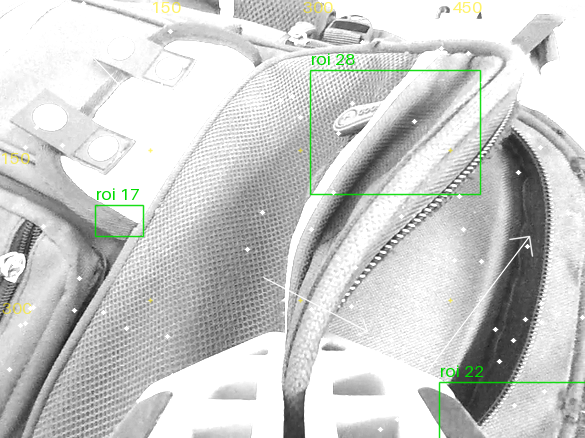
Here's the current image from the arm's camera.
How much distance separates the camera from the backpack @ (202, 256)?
0.123 meters
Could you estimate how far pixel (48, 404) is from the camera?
0.113 meters
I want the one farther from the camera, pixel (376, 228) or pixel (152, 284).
Pixel (152, 284)
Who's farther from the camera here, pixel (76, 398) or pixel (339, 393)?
Pixel (76, 398)
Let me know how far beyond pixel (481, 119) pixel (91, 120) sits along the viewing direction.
0.099 meters
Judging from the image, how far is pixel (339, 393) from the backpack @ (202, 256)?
0.067 meters
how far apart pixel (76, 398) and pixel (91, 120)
0.124 meters
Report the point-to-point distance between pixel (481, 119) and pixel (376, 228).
0.032 meters
